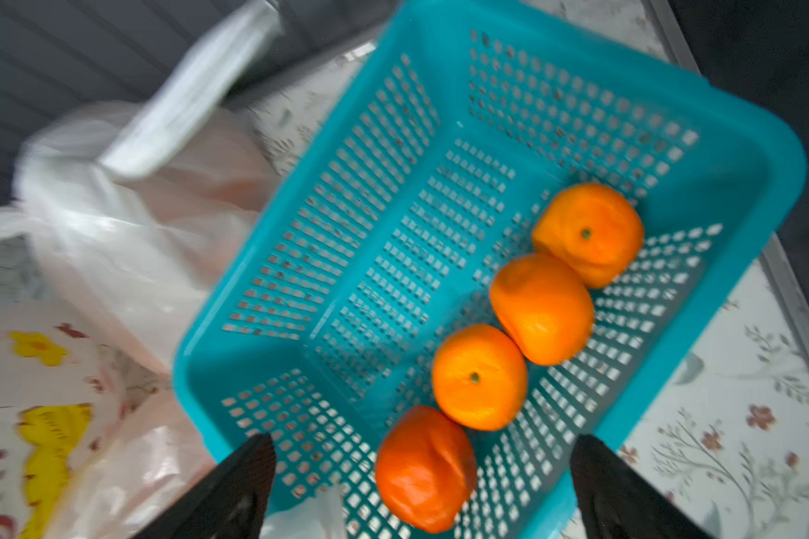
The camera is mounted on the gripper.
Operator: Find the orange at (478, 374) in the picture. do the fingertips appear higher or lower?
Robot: In the picture, the fingertips appear lower than the orange at (478, 374).
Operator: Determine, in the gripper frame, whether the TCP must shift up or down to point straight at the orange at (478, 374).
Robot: In the end effector's frame, the vertical direction toward the orange at (478, 374) is down.
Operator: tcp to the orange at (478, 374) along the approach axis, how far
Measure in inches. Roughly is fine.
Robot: Along the tool axis, the orange at (478, 374) sits beyond the tool tip by 4 inches.
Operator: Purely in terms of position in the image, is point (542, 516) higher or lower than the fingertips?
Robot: Point (542, 516) is lower in the image.
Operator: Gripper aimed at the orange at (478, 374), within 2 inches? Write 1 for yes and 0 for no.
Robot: 0
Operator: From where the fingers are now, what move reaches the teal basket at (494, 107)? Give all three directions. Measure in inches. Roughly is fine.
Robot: Expressed in the hand's own frame, the displacement to the teal basket is 2 inches to the right, 3 inches up and 9 inches forward.
